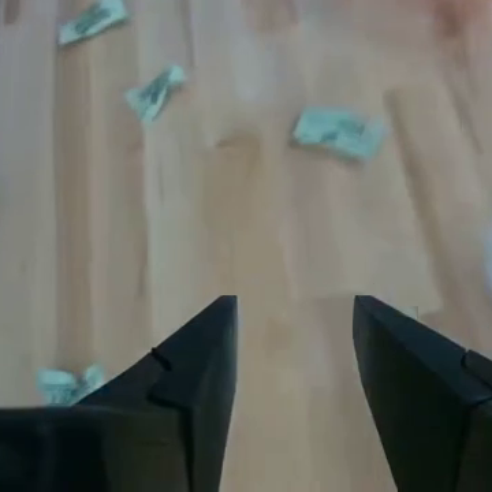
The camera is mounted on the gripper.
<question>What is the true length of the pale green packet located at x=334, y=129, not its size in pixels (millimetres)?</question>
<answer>60mm.</answer>
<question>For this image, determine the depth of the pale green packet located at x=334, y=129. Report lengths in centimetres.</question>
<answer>30.4cm.</answer>
